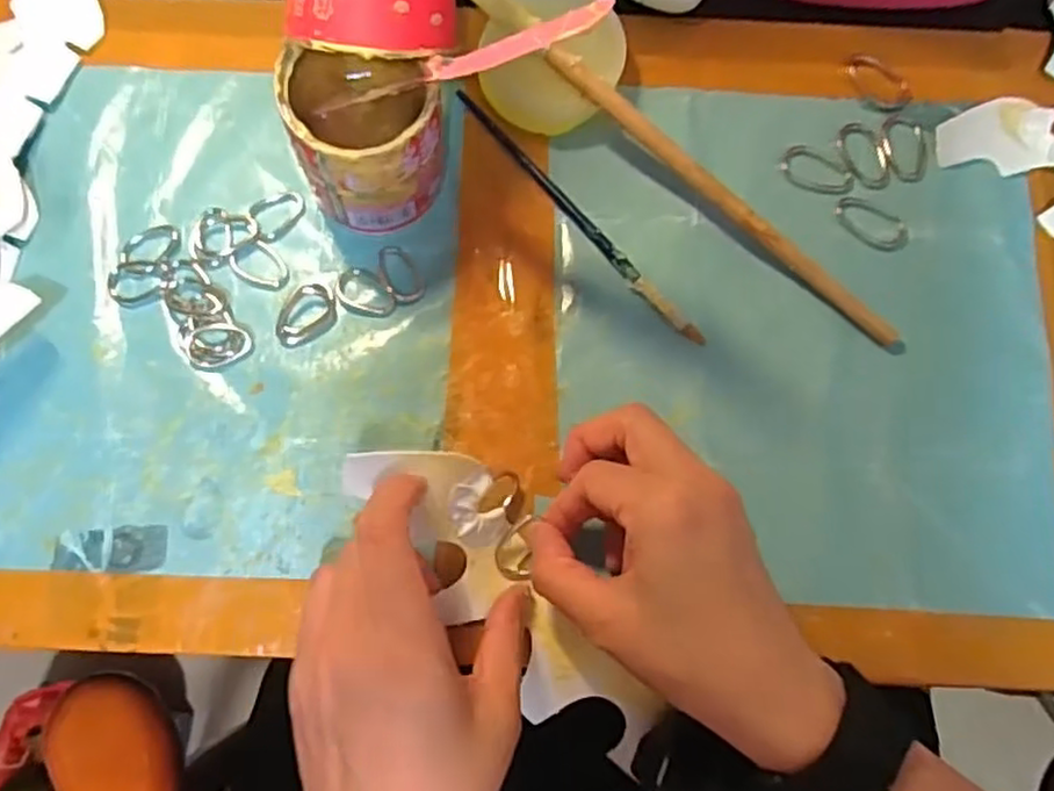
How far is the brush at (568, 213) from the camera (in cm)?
36.9
